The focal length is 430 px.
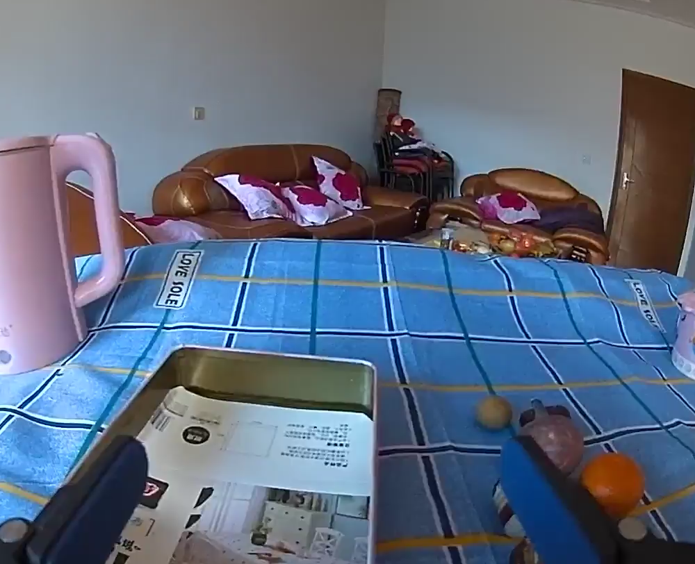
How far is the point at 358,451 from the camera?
26.4 cm

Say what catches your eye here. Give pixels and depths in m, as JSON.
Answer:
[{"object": "purple fruit", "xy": [553, 434], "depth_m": 0.224}, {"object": "open pink tin box", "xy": [265, 503], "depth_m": 0.215}, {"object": "pink kettle", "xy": [21, 260], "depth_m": 0.294}]

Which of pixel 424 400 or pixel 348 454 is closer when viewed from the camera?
pixel 348 454

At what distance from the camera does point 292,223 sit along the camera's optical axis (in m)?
2.37

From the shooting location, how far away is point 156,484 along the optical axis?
8.43 inches

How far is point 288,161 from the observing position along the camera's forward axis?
304.7cm

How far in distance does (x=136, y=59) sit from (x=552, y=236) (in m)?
3.13

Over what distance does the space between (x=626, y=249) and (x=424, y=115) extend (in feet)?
8.19

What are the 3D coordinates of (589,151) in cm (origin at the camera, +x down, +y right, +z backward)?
(-132.0, 237.4, -354.6)

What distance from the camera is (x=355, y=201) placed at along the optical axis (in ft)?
10.43

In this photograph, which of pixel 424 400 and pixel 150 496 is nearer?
pixel 150 496

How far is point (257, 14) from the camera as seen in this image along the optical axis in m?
2.75

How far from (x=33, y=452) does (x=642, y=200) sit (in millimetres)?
4553

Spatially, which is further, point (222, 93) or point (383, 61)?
point (383, 61)

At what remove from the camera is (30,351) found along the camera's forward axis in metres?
0.31

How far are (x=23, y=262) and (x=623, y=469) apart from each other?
0.49 meters

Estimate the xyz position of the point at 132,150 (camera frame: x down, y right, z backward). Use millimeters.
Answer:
(-816, -1269, -2232)

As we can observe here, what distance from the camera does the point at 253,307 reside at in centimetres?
43.3
